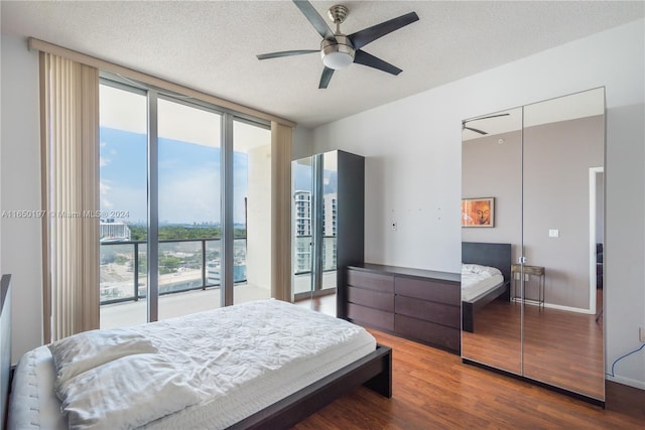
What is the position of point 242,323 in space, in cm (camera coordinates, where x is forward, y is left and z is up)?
(224, 60, -82)

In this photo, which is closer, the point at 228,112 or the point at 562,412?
the point at 562,412

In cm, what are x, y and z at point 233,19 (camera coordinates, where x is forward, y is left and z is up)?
(226, 67, 148)

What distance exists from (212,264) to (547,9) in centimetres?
408

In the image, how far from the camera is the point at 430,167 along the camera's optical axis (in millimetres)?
3541

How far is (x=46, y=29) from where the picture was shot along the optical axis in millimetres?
2350

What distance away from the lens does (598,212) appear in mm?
2207

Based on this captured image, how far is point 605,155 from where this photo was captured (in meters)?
2.17

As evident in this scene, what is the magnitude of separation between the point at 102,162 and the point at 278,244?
7.43 feet

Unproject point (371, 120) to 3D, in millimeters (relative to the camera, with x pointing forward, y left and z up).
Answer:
(4160, -681, 1319)

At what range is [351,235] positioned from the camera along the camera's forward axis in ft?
13.2

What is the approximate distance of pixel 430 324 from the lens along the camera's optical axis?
3055 mm

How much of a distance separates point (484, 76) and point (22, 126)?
429cm

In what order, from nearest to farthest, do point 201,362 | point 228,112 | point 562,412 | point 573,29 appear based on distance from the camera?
point 201,362, point 562,412, point 573,29, point 228,112

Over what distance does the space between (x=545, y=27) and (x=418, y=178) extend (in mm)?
1757

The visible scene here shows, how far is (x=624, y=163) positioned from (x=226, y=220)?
3.92 meters

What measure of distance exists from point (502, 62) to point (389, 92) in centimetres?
116

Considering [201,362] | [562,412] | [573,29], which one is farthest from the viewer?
[573,29]

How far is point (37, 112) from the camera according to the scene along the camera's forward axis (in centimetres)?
256

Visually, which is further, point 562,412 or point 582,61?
point 582,61

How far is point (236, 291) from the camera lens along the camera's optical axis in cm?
404

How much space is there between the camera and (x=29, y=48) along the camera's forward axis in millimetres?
2484

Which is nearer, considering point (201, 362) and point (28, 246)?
point (201, 362)
